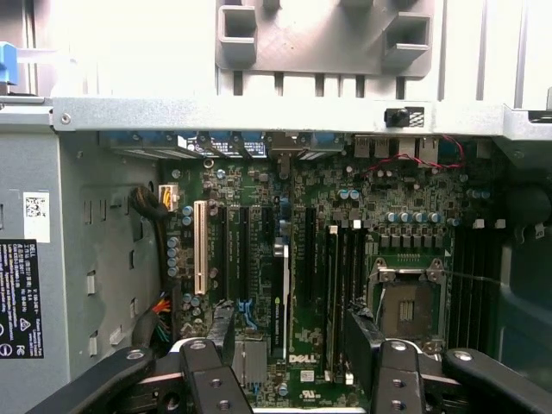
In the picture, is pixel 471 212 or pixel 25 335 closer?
pixel 25 335

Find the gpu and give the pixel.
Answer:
(281, 294)

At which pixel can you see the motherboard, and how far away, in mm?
(327, 258), 321 mm

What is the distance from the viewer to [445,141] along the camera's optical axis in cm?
30.4

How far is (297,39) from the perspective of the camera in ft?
1.062

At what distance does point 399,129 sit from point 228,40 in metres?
0.188

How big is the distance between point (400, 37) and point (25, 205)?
31.7 centimetres

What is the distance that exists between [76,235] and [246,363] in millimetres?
212

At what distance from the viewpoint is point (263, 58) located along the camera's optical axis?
0.325 m

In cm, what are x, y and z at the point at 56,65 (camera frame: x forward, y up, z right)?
(19.9, 8.6, -12.9)

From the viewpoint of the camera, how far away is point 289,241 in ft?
0.840

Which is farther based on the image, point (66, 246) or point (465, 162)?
point (465, 162)

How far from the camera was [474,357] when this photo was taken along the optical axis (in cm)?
9.3

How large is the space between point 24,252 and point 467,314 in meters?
0.363

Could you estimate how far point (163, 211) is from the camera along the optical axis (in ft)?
0.899

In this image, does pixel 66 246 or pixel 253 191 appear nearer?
pixel 66 246

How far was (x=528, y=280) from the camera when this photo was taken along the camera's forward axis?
0.976ft

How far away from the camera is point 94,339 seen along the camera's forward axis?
205 mm

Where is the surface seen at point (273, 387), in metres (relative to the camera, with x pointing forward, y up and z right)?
(0.335, -0.175, -0.001)
